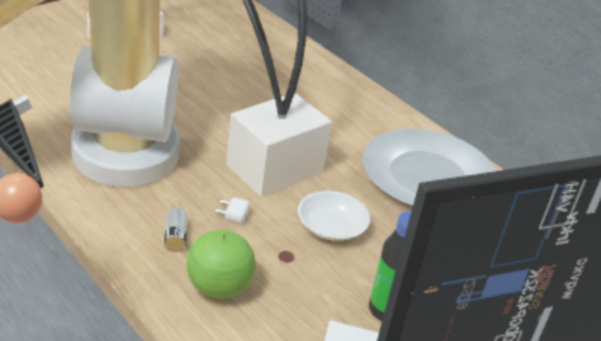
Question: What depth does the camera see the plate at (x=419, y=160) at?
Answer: 123.1 cm.

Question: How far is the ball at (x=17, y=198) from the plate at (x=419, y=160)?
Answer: 68.7 cm.

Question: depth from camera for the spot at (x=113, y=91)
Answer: 105.1 cm.

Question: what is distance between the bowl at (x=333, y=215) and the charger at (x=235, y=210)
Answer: 12.8 cm.

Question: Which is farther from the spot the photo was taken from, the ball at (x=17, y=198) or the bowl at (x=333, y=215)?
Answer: The bowl.

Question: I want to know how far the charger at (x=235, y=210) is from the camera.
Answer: 107.4 cm.

